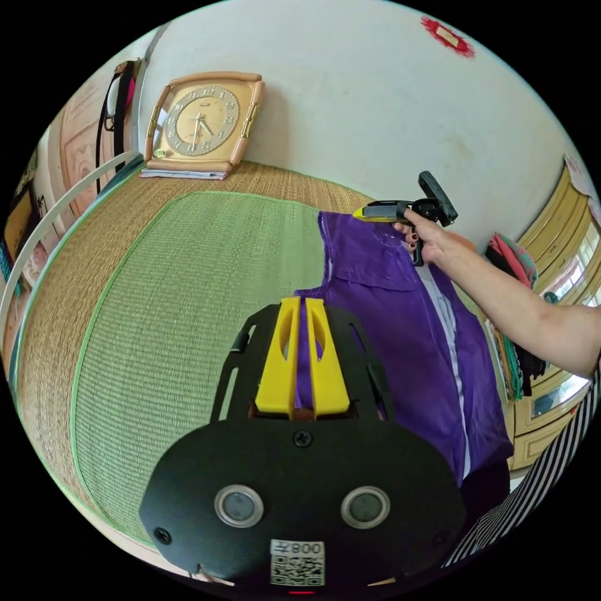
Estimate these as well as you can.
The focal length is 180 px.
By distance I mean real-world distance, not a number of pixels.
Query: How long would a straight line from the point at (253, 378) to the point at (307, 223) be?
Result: 382 mm.
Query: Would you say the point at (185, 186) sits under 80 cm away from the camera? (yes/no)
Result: Yes.
